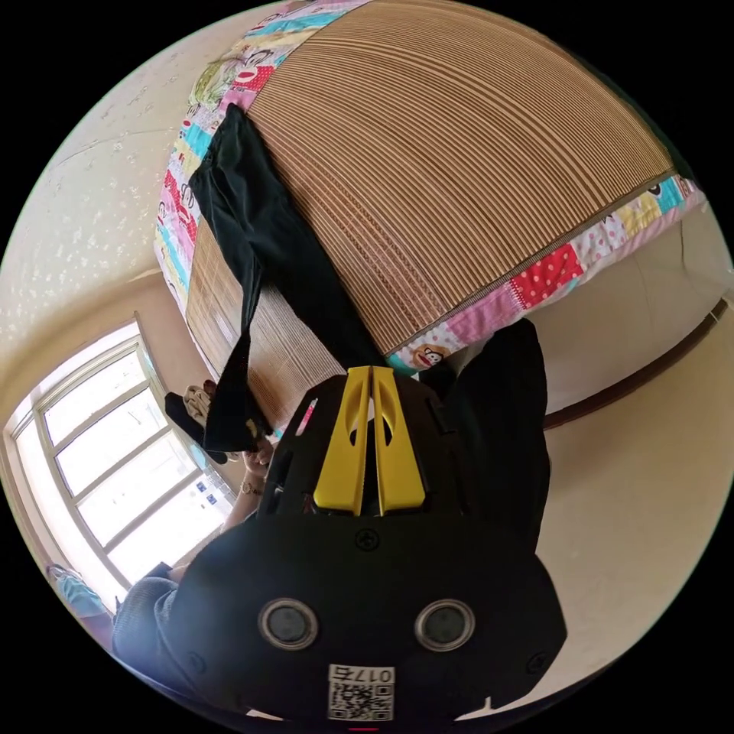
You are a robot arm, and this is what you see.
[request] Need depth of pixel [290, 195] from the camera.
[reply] 0.273m
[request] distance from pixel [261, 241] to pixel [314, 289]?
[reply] 0.150m
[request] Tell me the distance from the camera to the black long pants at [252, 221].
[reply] 0.311m
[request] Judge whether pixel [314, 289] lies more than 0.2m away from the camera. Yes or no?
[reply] yes
